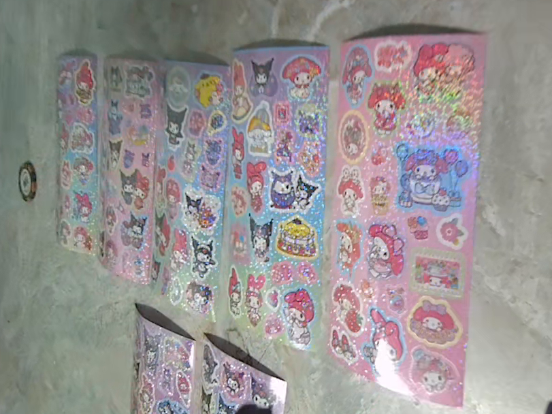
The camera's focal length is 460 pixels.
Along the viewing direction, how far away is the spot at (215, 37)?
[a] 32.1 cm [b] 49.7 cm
[a] 32.1 cm
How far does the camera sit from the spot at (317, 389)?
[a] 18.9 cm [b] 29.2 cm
[b] 29.2 cm
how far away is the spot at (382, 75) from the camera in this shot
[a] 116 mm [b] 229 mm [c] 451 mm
[b] 229 mm
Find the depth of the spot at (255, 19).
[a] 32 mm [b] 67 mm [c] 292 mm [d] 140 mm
[c] 292 mm
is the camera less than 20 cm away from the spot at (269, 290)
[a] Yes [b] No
[b] No
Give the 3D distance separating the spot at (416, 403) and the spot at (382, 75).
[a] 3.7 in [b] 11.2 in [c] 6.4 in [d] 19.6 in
[c] 6.4 in
